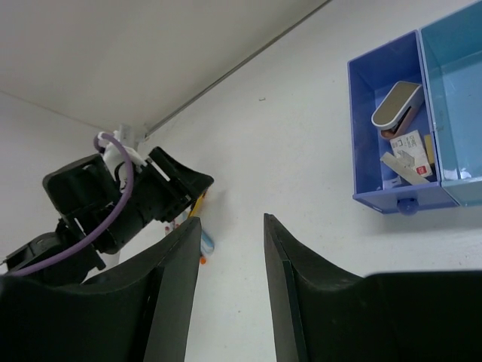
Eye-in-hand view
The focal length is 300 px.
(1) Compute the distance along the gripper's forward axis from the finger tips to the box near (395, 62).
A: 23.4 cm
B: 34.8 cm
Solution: A
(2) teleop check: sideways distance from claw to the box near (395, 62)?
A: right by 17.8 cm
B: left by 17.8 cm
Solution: A
